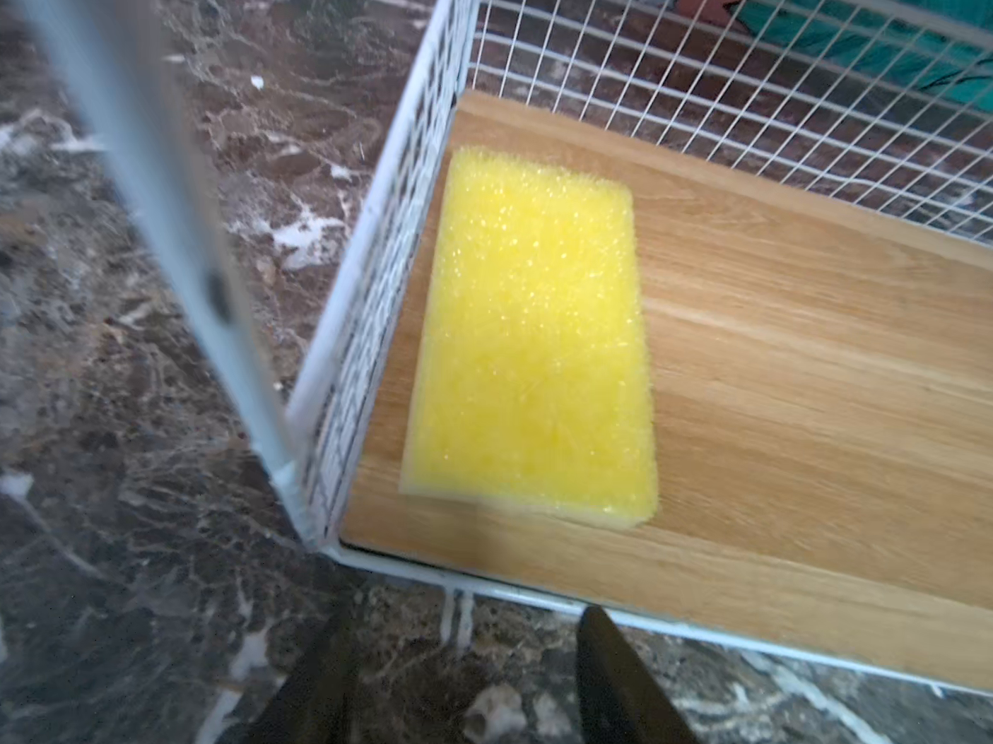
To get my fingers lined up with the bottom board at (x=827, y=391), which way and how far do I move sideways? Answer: 13.8 cm to the right.
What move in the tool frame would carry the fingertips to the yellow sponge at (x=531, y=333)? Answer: 2.0 cm to the right, 3.0 cm up and 7.1 cm forward.
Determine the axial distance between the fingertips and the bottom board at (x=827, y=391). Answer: Roughly 9.4 cm.
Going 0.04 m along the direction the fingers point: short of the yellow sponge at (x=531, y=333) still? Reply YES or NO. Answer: YES
